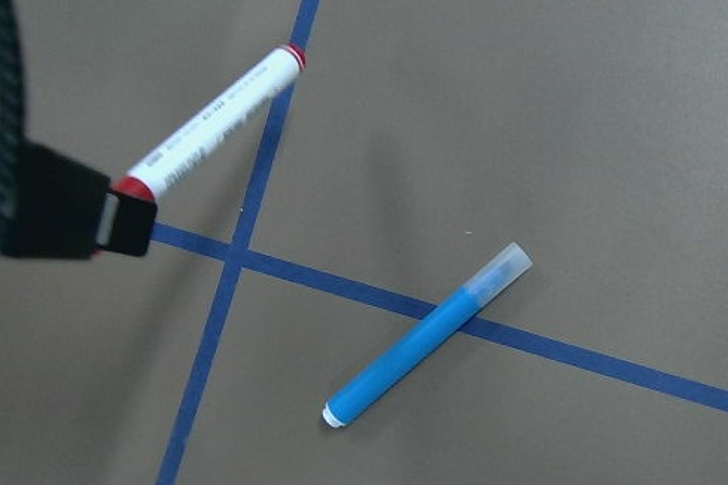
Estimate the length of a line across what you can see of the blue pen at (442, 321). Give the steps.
Physical size ≈ 13.4 cm
Opposite edges: (325, 423), (525, 251)
Size in the image = √((525 − 325)² + (423 − 251)²) = 264 px
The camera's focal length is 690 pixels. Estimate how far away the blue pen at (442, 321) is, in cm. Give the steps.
Depth = focal length × physical size ÷ size in the image = 690 × 13.4 ÷ 264 = 35.0 cm
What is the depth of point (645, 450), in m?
0.343
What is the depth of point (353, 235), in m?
0.368
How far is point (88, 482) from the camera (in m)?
0.372
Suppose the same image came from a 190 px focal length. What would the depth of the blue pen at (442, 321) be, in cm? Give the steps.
Depth = focal length × physical size ÷ size in the image = 190 × 13.4 ÷ 264 = 9.6 cm
